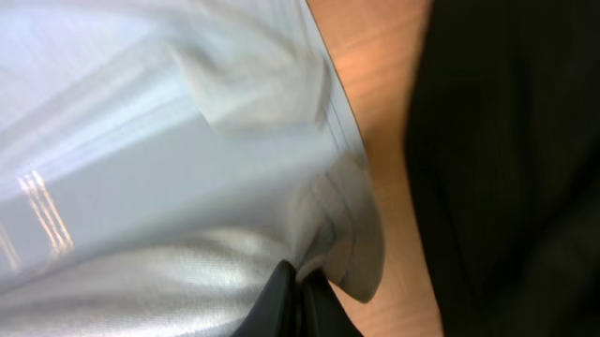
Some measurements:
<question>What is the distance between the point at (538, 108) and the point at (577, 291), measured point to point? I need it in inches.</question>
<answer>3.9 in</answer>
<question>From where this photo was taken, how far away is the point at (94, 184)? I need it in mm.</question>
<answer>228 mm</answer>
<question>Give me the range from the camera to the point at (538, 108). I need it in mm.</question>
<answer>152 mm</answer>
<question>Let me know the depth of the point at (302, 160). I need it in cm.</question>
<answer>19.7 cm</answer>
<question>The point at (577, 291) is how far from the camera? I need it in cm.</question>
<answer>15.8 cm</answer>
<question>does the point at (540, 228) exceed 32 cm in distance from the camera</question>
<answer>No</answer>
